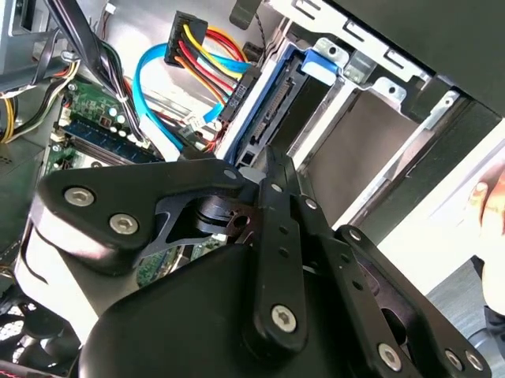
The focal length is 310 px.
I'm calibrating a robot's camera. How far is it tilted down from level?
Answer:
60°.
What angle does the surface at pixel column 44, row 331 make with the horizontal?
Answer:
82°.
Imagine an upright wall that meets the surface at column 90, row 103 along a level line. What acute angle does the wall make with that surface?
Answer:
89°.
